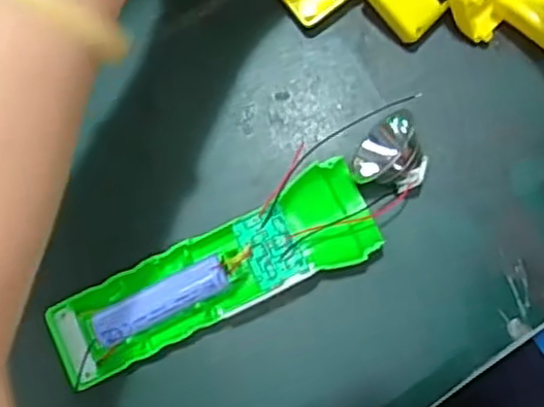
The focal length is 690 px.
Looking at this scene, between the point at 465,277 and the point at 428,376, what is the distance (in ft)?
0.17

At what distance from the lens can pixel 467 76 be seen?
1.214ft

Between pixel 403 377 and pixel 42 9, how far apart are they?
0.814 ft

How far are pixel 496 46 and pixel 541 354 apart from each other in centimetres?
28.4

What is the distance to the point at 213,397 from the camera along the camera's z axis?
0.37 metres

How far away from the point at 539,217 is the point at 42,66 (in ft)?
0.85

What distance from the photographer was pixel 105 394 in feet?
1.23

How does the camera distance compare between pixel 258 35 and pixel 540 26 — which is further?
pixel 258 35

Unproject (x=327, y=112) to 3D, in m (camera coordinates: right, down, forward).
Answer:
(0.032, -0.050, 0.376)

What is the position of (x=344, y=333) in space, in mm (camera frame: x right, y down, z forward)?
(39, 66, 365)

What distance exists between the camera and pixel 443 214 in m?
0.36

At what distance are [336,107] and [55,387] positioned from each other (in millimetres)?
201

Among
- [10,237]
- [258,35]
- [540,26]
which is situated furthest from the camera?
[258,35]

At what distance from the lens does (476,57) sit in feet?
1.22

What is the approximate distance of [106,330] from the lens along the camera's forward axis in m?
0.34

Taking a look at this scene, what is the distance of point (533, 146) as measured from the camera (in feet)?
1.20

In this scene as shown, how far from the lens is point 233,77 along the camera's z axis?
38.2 cm

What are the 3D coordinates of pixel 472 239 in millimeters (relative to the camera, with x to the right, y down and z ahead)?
(108, 19, 363)

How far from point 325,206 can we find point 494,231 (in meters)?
0.09

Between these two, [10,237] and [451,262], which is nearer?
[10,237]

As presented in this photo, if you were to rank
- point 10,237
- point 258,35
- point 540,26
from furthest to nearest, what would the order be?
point 258,35 → point 540,26 → point 10,237

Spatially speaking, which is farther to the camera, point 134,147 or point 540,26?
point 134,147

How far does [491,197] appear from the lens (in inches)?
14.30
